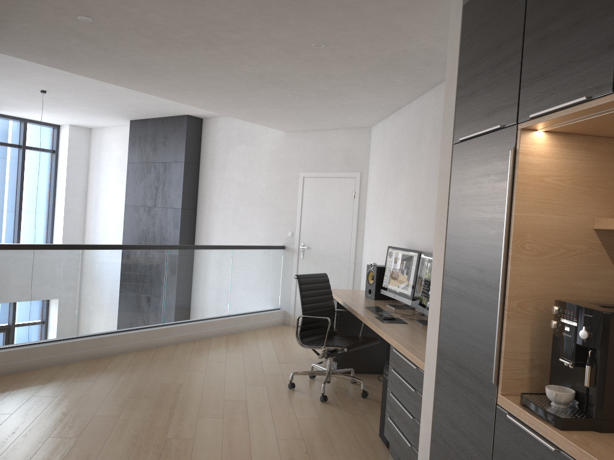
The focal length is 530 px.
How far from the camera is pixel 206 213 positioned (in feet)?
27.7

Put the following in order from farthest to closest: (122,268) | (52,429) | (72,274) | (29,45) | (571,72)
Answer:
(122,268)
(72,274)
(29,45)
(52,429)
(571,72)

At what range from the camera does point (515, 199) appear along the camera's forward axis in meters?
2.03

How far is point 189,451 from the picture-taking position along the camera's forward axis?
327cm

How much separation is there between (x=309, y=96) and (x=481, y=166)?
3.20m

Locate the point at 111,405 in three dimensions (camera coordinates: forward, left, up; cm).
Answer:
(394, 145, -130)

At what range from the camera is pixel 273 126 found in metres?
7.08

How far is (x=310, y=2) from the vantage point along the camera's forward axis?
3.00 meters

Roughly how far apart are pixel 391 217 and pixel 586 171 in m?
3.55

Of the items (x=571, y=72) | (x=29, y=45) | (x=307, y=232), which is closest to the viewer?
(x=571, y=72)

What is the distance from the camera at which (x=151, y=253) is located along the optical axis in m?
5.69

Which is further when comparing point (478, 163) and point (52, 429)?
point (52, 429)

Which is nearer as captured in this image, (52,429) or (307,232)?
(52,429)

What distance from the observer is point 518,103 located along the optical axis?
6.76ft

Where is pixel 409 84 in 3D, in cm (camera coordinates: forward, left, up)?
(456, -88, 125)

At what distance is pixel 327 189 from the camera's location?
278 inches

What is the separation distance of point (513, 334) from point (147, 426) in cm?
261

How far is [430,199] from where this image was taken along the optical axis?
14.9 feet

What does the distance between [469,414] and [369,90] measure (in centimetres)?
330

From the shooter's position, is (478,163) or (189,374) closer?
(478,163)

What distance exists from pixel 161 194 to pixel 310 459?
618 cm

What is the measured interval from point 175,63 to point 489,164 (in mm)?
3067

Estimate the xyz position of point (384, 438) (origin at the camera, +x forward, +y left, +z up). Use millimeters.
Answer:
(3547, -514, -1390)
